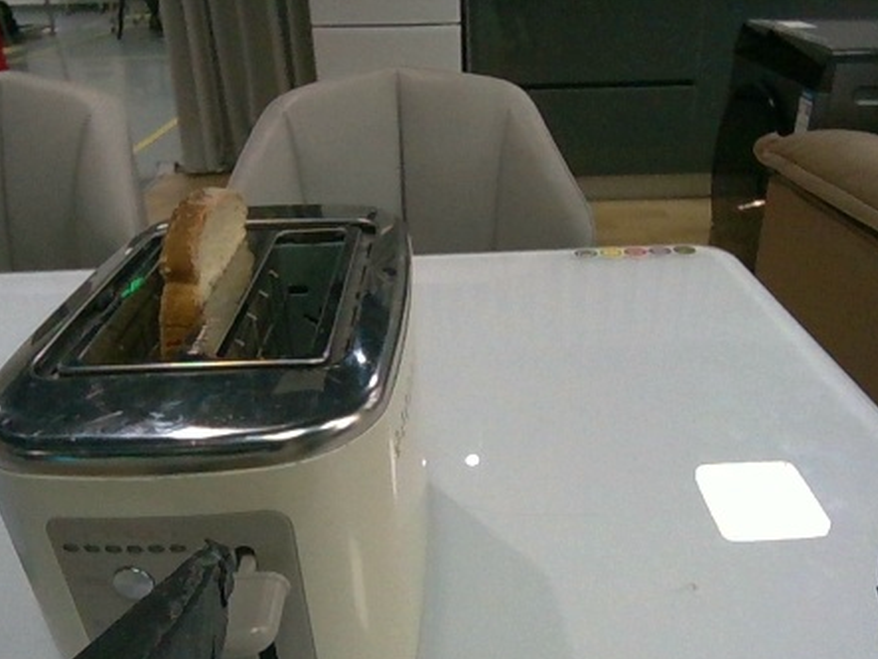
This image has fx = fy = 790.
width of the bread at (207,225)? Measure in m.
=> Somewhere near 0.025 m.
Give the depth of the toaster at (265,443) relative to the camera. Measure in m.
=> It's 0.256 m away.
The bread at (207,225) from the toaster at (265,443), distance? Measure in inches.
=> Estimated: 5.1 in.
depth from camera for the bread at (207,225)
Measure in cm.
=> Maybe 34.0 cm.
